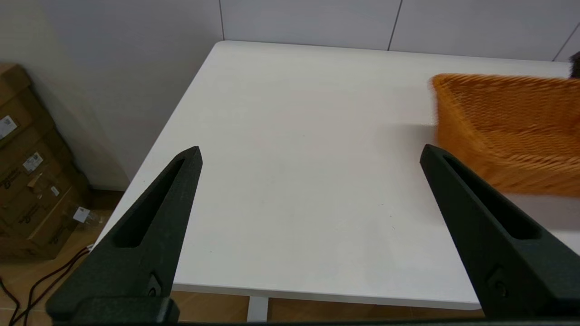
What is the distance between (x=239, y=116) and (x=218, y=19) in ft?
1.131

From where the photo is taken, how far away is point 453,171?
99 millimetres

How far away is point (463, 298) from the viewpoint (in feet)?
0.936

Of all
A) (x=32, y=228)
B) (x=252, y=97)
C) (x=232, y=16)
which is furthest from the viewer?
(x=32, y=228)

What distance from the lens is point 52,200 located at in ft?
3.115

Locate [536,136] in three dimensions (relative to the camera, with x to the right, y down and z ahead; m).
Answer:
(0.407, -0.052, 0.487)

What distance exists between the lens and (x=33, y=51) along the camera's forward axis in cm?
74.7

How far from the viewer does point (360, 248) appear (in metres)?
0.318

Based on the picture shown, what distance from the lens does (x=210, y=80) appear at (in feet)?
1.851

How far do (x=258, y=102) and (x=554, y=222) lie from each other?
0.456 metres

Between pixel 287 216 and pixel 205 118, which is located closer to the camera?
pixel 287 216

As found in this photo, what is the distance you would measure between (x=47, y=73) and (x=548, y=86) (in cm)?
112.6

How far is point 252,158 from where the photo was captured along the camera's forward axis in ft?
1.350

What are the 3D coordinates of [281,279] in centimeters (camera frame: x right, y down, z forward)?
(-1.3, 11.1, 28.7)

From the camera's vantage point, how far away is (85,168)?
1.051m

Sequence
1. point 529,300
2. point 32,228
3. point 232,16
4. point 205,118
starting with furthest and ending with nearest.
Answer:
point 32,228 → point 232,16 → point 205,118 → point 529,300

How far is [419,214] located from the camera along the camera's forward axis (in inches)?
14.08

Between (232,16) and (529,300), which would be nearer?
(529,300)

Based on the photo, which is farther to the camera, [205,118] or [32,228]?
[32,228]

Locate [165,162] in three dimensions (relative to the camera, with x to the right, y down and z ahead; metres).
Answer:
(-0.173, -0.006, 0.391)

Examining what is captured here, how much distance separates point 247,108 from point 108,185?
35.43 inches

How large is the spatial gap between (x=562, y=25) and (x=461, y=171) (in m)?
0.901

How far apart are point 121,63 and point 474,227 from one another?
89.2 centimetres
